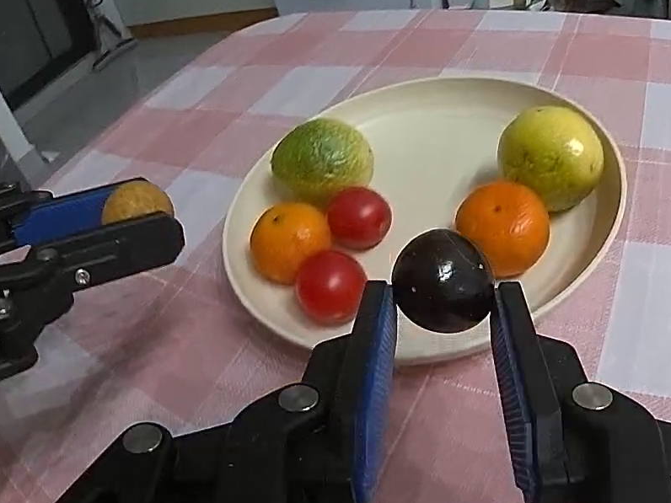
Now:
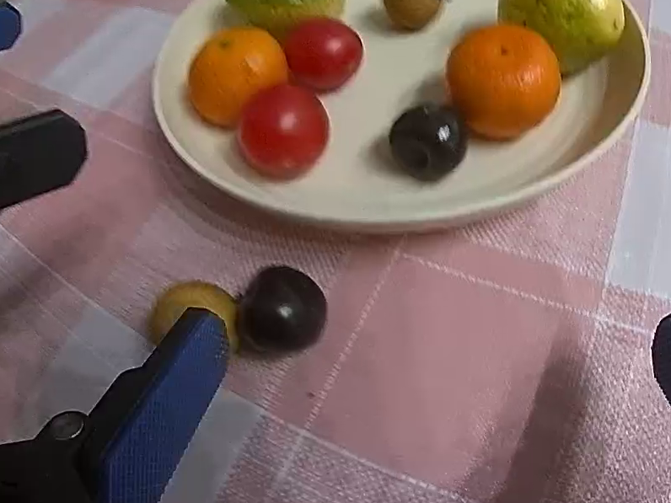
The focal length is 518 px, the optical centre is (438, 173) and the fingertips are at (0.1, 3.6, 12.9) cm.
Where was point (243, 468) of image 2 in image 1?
out of view
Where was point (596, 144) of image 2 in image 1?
[582, 270]
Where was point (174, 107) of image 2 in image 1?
[241, 268]
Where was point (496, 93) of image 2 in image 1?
[494, 243]
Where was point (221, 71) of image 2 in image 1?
[276, 242]
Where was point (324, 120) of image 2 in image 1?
[363, 277]
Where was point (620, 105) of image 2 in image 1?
[603, 233]
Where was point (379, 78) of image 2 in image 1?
[406, 229]
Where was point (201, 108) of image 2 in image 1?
[263, 269]
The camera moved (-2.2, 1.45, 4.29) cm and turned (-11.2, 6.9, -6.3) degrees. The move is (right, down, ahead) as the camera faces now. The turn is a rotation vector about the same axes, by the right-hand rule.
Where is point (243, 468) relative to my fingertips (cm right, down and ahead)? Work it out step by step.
In image 1: out of view, so can't triangulate
Depth by eye ≈ 11.3 cm
Right of the camera ≈ -5.2 cm
Down from the camera ≈ 7.8 cm
Offset = (right, down, depth) - fingertips = (-5.2, 7.8, 11.3) - (0.1, 3.6, 12.9) = (-5.3, 4.2, -1.6) cm
Would the fingertips close on that exact spot? no
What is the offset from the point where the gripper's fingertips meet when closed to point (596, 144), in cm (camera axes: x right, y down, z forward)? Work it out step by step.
In image 1: (582, 270)
Lens distortion: small
Without the rotation = (582, 270) rotated by (11.2, -6.9, 6.3) degrees = (509, 178)
Disparity in x = 509 - 596 = -87 px
Pixels from centre = 509 - 438 = 71 px
Depth = (focal length × move right - pixels from centre × move ahead) / disparity = (518 × (-2.2) - 71 × 4.29) / (-87) = (-1139.6 - 304.59) / (-87) = -1444.19 / (-87) = 16.6 cm
Right of the camera = (x - centre x) × depth / focal length = (596 - 438) × 16.6 / 518 = 5.1 cm
Down from the camera = (y - centre y) × depth / focal length = (144 - 173) × 16.6 / 518 = -0.9 cm
Offset = (right, down, depth) - fingertips = (5.1, -0.9, 16.6) - (0.1, 3.6, 12.9) = (5.0, -4.5, 3.7) cm
Would the fingertips close on that exact spot? no
